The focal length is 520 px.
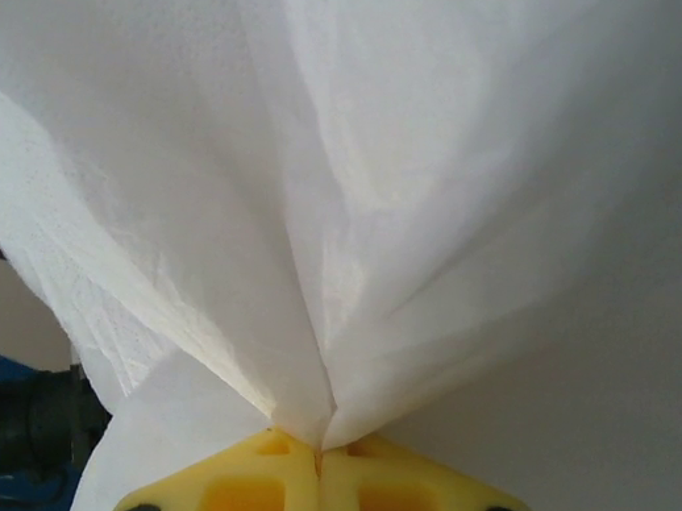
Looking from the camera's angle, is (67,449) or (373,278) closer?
(373,278)

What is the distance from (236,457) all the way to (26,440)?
0.276 metres

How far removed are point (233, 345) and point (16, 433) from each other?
265mm

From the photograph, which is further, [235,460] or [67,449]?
[67,449]

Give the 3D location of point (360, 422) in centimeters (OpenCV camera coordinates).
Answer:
(0.3, 2.8, 8.5)

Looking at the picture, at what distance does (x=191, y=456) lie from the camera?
11.0 centimetres

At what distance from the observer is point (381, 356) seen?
0.295 feet

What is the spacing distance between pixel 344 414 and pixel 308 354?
13mm

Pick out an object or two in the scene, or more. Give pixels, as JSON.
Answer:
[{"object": "napkin", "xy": [331, 173]}]

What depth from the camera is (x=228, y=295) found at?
9.7 cm

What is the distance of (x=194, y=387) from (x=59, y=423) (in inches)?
8.94

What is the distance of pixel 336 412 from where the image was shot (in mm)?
87

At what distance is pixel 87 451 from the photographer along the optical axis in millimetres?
267

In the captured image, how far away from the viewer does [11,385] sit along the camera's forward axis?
0.984 feet

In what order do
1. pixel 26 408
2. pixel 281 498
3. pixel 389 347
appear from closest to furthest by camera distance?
pixel 281 498 → pixel 389 347 → pixel 26 408

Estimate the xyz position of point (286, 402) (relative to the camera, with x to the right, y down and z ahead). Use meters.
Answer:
(-0.010, 0.026, 0.090)

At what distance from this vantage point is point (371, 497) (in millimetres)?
71

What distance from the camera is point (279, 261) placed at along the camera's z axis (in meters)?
0.098
